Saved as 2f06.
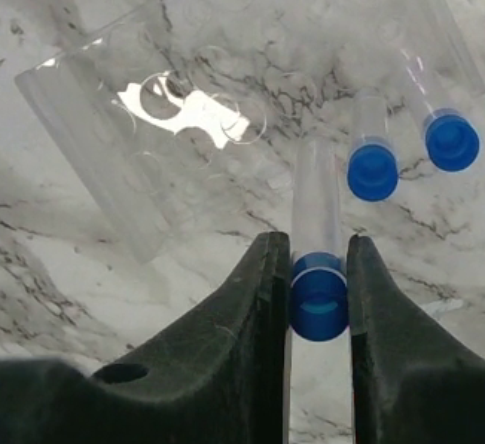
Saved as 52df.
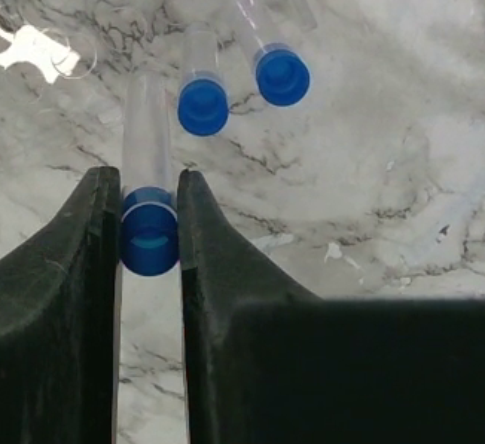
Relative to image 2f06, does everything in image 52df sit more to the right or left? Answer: left
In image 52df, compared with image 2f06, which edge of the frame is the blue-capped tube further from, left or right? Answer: right
